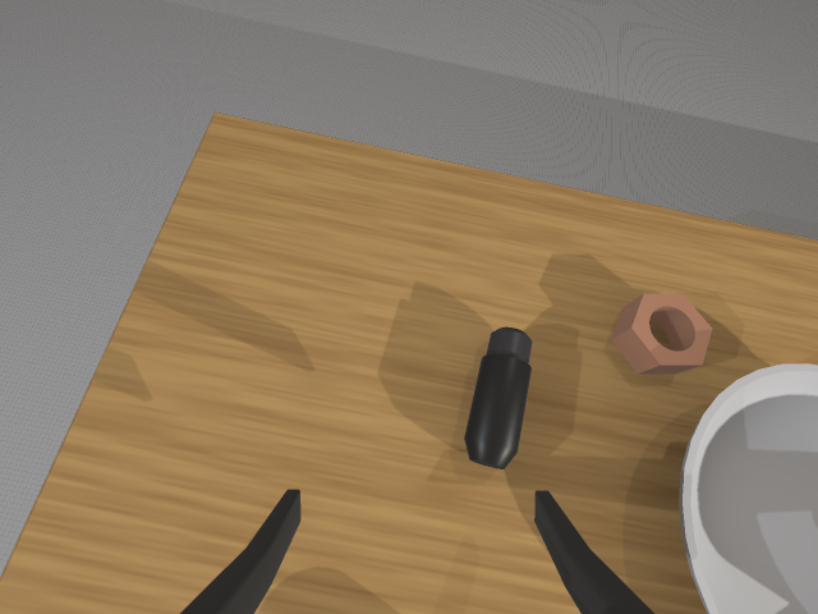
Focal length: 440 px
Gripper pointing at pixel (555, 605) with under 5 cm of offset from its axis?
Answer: No.
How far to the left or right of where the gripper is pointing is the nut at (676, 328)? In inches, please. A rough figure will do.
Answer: Right: 5 in.
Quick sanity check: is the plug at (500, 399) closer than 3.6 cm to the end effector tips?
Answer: No.
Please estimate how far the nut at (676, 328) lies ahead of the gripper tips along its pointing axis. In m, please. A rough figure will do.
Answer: About 0.07 m.
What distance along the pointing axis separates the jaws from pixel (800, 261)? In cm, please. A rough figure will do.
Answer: About 10 cm.
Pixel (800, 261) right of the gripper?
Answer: Yes.
